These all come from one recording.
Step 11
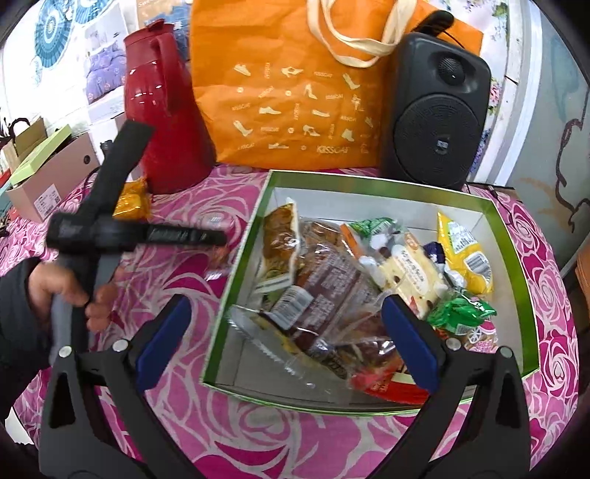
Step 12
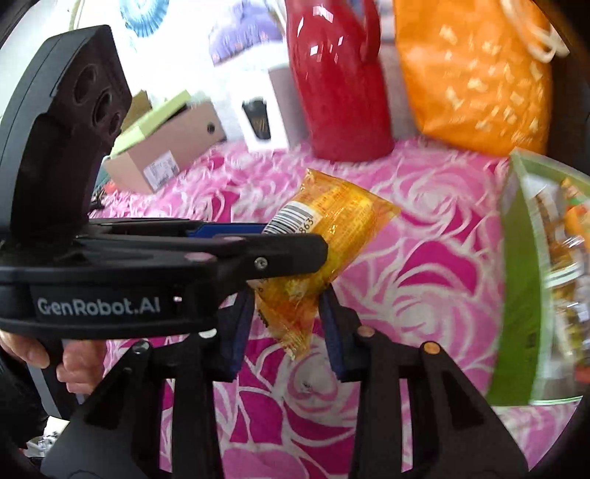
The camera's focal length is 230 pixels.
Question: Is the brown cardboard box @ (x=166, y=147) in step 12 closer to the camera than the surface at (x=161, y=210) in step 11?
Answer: No.

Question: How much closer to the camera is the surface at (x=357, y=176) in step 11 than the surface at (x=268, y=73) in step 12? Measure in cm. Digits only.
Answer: 6.5

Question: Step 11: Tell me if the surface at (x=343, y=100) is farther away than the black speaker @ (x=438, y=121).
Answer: Yes.

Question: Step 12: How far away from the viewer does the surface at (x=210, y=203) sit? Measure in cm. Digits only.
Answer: 31.0

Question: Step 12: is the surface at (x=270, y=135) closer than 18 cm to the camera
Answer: No.

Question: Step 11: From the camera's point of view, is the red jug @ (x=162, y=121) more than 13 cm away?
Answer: Yes.

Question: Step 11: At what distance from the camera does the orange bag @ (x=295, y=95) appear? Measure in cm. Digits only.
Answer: 26.4

